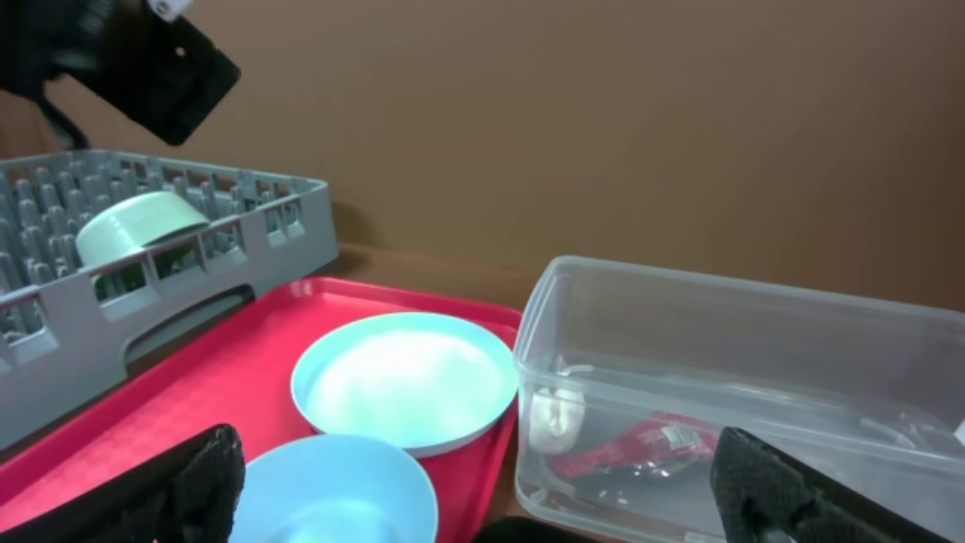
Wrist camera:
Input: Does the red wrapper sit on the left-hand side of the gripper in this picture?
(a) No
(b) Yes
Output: (a) No
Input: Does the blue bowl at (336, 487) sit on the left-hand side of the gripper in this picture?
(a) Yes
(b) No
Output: (a) Yes
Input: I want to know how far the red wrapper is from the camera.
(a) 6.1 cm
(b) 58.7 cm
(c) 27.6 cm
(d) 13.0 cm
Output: (c) 27.6 cm
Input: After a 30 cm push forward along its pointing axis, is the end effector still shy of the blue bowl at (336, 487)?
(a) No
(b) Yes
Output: (a) No
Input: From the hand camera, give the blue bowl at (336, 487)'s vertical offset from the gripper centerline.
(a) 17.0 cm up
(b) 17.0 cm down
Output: (b) 17.0 cm down
